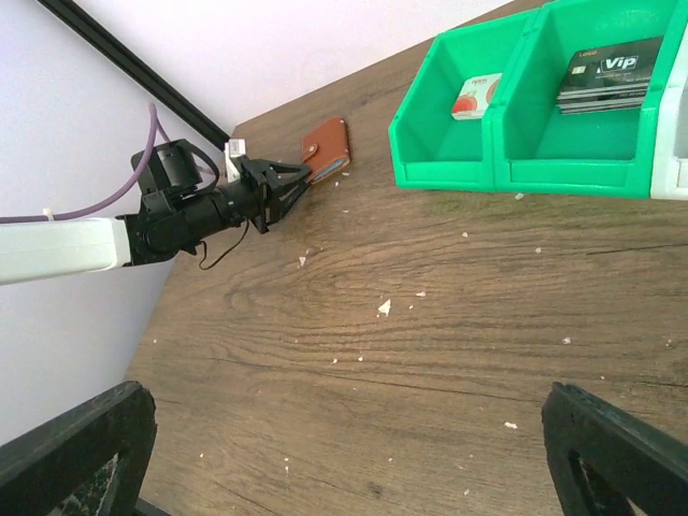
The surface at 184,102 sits 89.1 cm from the camera.
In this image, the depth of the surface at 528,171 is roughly 36.5 cm.
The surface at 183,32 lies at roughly 73.8 cm from the camera.
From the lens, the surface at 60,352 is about 69.0 cm away.
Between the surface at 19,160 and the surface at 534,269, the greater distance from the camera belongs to the surface at 19,160.
